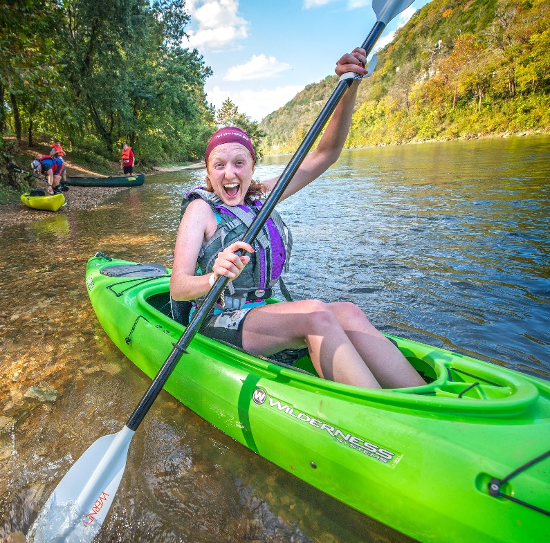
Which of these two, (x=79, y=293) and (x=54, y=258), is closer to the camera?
(x=79, y=293)

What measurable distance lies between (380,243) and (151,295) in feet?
13.7

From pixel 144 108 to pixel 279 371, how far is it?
22947 mm

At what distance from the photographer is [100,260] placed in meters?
4.62

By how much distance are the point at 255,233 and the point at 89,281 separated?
2833 mm

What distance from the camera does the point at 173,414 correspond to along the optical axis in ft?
8.36

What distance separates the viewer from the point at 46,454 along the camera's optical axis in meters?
2.21

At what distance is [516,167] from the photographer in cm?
1318

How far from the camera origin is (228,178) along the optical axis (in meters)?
2.18

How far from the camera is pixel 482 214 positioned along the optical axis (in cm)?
752

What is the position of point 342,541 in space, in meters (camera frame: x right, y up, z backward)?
(0.31, -1.22, -1.71)

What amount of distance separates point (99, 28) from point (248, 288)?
18362mm

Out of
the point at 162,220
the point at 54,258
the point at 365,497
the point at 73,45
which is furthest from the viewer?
the point at 73,45

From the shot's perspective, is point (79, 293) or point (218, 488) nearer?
point (218, 488)

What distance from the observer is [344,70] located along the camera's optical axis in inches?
85.9

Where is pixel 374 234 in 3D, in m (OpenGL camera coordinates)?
(1.83, 0.67, -6.92)

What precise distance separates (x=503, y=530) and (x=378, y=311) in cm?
275

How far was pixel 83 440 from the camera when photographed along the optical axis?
91.7 inches

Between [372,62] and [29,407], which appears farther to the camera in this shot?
[29,407]

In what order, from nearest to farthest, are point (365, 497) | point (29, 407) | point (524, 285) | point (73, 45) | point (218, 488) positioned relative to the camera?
point (365, 497) < point (218, 488) < point (29, 407) < point (524, 285) < point (73, 45)

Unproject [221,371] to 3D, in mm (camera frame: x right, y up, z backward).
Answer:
(-310, -579, -2191)

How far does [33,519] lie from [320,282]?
3.65m

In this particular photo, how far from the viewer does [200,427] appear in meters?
2.43
